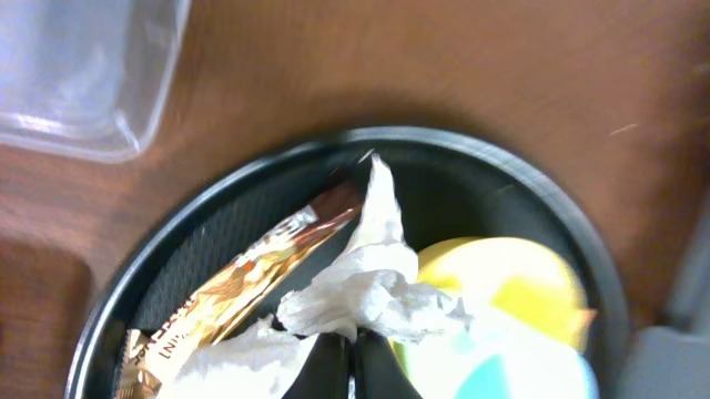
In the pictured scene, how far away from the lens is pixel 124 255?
8.22 inches

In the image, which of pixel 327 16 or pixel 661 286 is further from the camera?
pixel 661 286

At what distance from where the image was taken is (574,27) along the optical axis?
25.6 cm

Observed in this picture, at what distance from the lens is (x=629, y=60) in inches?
10.58

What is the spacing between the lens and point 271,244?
0.195m

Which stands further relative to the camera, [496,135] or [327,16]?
[496,135]

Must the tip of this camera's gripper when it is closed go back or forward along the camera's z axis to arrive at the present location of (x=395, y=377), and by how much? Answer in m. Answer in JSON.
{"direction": "back", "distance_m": 0.036}

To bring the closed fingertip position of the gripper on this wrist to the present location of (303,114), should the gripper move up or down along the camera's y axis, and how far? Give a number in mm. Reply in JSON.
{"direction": "up", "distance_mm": 87}

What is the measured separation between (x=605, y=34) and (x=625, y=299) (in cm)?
20.6

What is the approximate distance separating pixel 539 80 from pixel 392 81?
0.361 ft

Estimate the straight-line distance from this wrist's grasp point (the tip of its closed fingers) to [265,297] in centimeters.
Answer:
13.5

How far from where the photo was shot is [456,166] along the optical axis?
0.239 meters

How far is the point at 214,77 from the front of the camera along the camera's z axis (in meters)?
0.209

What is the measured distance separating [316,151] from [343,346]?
15.8 cm

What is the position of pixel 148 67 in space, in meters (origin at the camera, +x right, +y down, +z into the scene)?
(-0.113, -0.073, 0.195)

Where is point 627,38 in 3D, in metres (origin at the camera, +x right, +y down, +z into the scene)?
(0.203, -0.121, 0.266)

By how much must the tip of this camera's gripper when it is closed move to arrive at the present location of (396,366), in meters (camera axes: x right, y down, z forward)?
(0.008, -0.004, -0.032)

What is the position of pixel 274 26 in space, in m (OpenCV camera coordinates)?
(-0.048, -0.104, 0.214)

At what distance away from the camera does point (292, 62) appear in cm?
21.8

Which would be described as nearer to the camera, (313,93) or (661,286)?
(313,93)

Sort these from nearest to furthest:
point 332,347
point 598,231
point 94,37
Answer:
point 332,347 → point 94,37 → point 598,231

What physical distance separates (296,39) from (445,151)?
11.5cm

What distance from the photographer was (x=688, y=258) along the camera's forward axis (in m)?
0.290

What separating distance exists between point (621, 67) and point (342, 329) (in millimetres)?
306

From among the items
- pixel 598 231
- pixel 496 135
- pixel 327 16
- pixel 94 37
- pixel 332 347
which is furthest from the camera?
pixel 598 231

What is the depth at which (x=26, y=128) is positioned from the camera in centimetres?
18.8

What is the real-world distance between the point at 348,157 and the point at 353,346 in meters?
0.162
